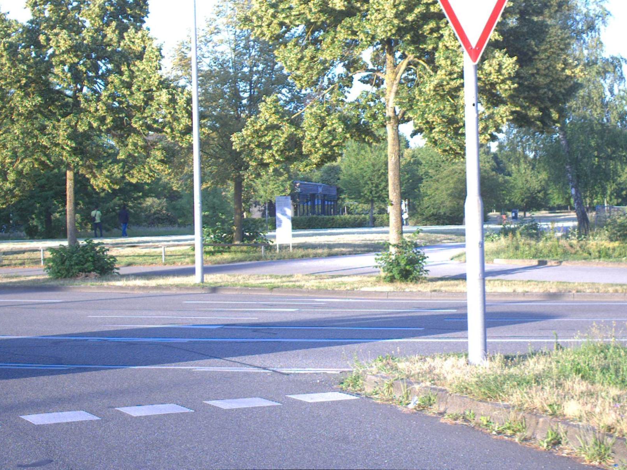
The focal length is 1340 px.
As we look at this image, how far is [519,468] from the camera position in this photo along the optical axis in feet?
26.9

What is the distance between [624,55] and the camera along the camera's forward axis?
60.1m

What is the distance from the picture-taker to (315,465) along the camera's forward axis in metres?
8.26

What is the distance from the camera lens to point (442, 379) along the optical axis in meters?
11.3

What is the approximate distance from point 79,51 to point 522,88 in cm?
1178

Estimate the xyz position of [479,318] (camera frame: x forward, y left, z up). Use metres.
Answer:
(21.86, -2.70, -1.35)

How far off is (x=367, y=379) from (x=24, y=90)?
952 inches

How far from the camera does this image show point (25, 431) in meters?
9.75

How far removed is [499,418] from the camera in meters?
9.57

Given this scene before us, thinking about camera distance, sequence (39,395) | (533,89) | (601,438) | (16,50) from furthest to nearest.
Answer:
1. (16,50)
2. (533,89)
3. (39,395)
4. (601,438)

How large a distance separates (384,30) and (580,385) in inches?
785

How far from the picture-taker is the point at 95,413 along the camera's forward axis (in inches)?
424

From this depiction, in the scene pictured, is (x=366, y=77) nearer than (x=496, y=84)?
No

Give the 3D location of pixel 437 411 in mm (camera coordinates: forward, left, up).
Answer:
(10372, -960, -1357)

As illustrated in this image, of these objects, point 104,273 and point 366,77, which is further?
point 104,273

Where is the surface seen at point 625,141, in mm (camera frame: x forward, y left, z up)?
(58297, -13520, 4026)

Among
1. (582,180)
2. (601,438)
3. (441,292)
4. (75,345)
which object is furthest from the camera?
(582,180)

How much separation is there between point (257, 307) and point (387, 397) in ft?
46.3

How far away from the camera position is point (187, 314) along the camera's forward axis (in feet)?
75.7

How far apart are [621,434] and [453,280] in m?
24.2

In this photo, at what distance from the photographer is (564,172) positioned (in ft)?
192

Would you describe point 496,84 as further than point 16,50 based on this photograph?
No

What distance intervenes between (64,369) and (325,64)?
19644 millimetres
